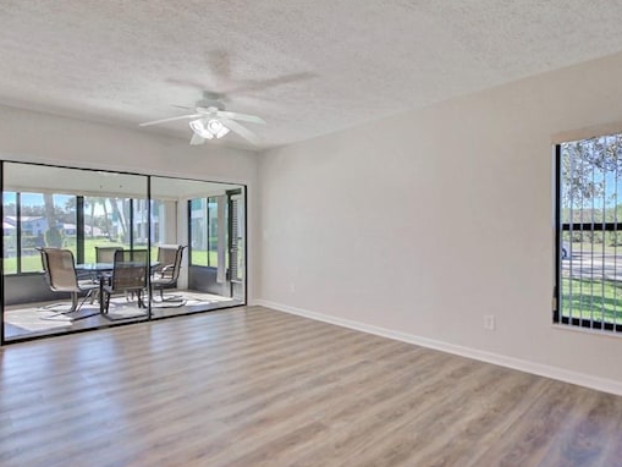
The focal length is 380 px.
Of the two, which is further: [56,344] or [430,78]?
[56,344]

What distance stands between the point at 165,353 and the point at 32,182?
2.67 m

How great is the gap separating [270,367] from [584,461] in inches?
92.1

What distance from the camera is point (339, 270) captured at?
5101 mm

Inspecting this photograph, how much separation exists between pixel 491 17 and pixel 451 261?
2.22 metres

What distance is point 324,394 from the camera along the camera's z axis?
288 centimetres

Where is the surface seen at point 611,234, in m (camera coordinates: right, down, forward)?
(2.34, 0.01, 2.88)

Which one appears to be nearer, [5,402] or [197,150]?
[5,402]

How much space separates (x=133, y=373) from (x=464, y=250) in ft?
10.7

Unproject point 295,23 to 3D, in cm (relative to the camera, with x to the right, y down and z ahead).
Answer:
(-10, -136, 248)

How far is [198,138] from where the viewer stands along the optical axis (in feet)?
13.2

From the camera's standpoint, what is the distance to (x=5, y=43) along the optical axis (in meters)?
2.79

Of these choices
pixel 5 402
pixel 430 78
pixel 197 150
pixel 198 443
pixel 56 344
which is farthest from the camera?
pixel 197 150

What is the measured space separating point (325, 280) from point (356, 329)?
0.83 meters

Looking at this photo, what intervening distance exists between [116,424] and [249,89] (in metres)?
2.89

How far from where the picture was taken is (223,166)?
598 centimetres

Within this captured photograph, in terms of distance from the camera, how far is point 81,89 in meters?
3.67

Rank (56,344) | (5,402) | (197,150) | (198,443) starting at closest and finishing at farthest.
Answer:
(198,443) → (5,402) → (56,344) → (197,150)

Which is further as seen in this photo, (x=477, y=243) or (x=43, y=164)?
(x=43, y=164)

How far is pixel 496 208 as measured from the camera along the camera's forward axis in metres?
3.49

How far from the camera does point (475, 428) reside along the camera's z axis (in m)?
2.36

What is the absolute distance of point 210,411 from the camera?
2.64 m

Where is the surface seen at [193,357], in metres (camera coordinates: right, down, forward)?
(-1.13, 1.20, 3.75)
